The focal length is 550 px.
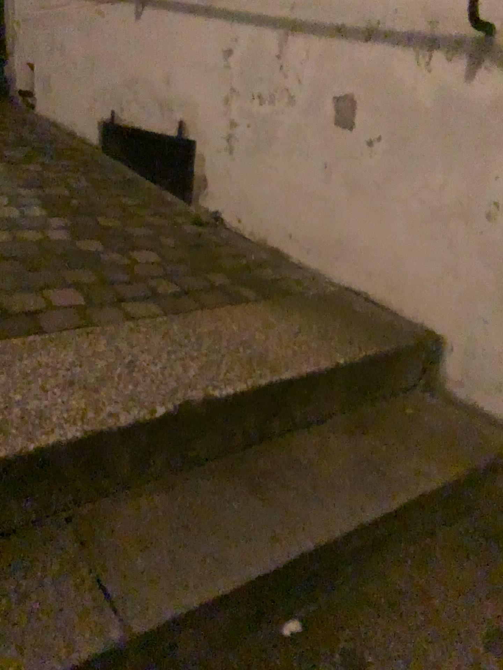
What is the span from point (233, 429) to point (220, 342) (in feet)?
0.73

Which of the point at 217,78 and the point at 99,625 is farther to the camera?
the point at 217,78

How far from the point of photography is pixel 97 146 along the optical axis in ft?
9.35

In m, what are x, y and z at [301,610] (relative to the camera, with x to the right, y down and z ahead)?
(0.10, 0.54, 1.04)

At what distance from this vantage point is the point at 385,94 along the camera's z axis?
150cm

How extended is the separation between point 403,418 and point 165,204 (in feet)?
4.32

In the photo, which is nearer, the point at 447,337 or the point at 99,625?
the point at 99,625

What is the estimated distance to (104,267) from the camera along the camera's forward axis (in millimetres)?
1571

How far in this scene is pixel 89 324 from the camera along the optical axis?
127cm

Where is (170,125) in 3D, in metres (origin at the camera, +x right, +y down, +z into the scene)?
(-0.34, -0.86, 2.32)

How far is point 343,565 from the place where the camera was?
1118 mm

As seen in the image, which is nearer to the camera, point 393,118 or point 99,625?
point 99,625

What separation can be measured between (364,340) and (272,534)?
2.00 ft

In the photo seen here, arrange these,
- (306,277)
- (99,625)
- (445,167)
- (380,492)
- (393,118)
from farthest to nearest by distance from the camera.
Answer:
1. (306,277)
2. (393,118)
3. (445,167)
4. (380,492)
5. (99,625)

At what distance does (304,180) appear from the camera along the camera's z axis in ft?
5.89

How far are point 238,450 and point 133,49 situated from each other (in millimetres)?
1999

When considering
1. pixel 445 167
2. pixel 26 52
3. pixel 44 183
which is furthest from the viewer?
pixel 26 52

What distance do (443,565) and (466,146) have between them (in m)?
0.98

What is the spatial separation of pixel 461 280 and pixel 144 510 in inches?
38.3

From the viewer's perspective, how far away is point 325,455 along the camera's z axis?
1.24 meters

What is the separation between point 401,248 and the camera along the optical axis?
1556 millimetres

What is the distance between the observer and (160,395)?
1.06m

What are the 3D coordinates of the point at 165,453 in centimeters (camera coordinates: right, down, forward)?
(-17, 25, 108)
